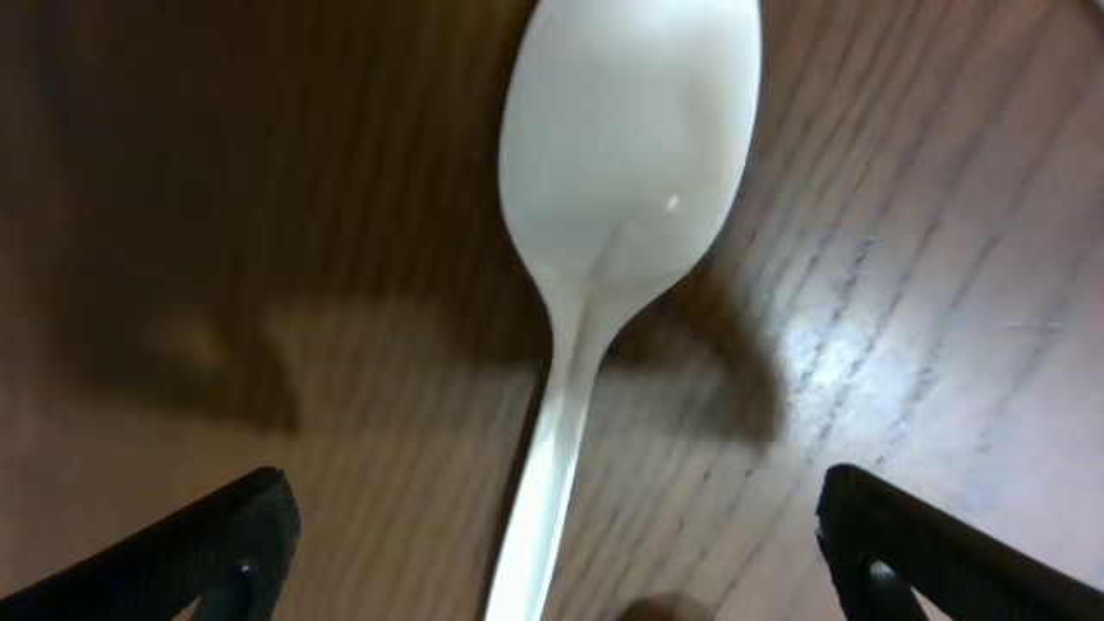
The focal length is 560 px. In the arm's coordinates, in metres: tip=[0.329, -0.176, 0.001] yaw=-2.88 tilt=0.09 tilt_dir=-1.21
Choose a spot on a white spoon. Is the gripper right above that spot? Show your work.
White spoon: at (633, 87)
Spot straight below the gripper: (547, 465)
Offset right in the image ≈ 0.012 m
Offset up in the image ≈ 0.068 m
Image right, in the arm's axes = (cos(yaw), sin(yaw)) = (cos(-2.88), sin(-2.88)) = (-0.966, -0.259)
Image up, in the arm's axes = (-sin(yaw), cos(yaw)) = (0.259, -0.966)
Move = offset right × image right + offset up × image up = 0.012 × (-0.966, -0.259) + 0.068 × (0.259, -0.966) = (0.006, -0.069) m
New position = tip + move = (0.329, -0.176) + (0.006, -0.069) = (0.335, -0.245) m
Length of the move = √(0.006² + (-0.069)²) = 0.069 m
Lined up (within 0.02 m)? 0.069 ≥ 0.02, so no
